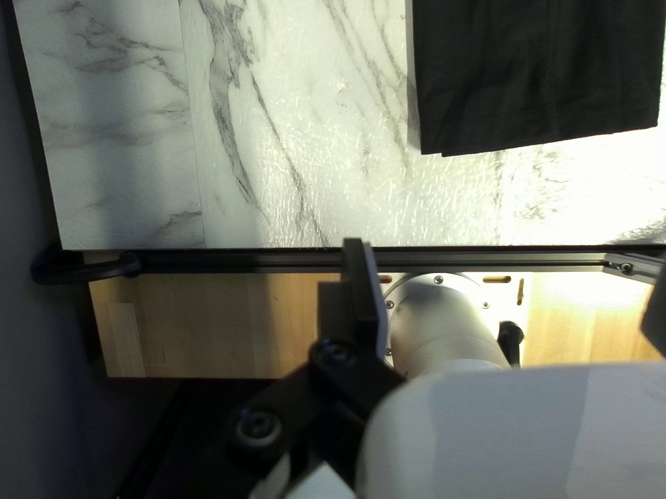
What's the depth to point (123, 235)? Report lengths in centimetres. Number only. 51.5
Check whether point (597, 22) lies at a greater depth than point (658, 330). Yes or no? Yes.
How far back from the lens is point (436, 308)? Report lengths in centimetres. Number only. 44.5
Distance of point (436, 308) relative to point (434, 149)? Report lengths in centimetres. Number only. 14.3
